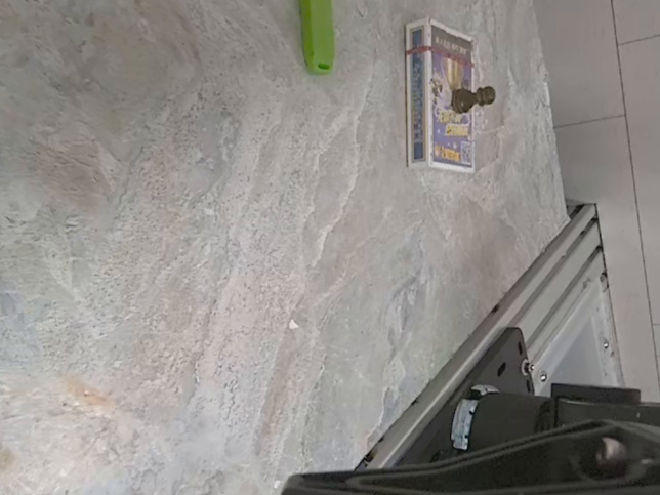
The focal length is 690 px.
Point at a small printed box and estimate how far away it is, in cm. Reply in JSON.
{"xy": [439, 49], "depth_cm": 45.9}
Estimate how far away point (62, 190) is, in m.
0.275
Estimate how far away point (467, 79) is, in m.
0.488
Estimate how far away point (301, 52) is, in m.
0.379
